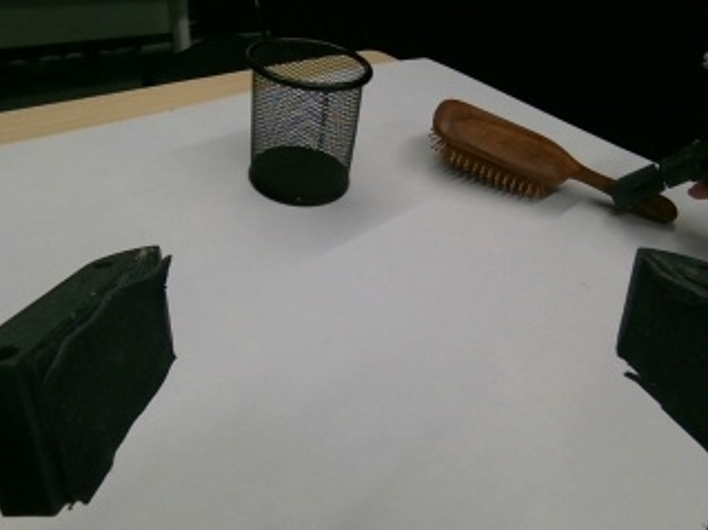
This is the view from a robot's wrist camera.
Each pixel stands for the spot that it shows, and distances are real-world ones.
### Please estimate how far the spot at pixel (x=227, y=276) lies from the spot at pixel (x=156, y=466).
127 millimetres

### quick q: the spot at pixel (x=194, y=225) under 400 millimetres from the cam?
yes

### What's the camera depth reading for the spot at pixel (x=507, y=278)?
349 millimetres

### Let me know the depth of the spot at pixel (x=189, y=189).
373 millimetres

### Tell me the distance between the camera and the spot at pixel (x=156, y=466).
216 millimetres

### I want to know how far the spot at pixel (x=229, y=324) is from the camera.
282 millimetres

